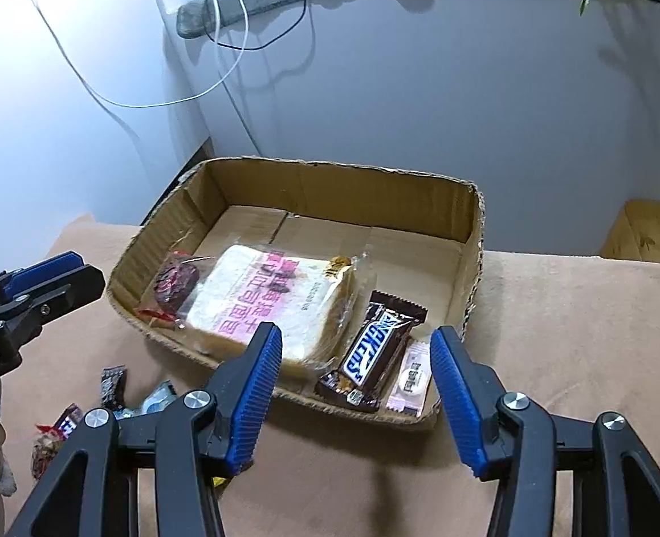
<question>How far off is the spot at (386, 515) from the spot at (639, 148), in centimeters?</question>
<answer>74.0 cm</answer>
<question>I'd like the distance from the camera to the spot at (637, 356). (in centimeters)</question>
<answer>18.0 cm</answer>
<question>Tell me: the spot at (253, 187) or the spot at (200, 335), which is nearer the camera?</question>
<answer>The spot at (200, 335)</answer>
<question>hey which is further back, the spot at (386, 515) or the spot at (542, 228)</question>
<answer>The spot at (542, 228)</answer>
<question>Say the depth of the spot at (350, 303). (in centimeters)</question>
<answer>23.5 cm</answer>
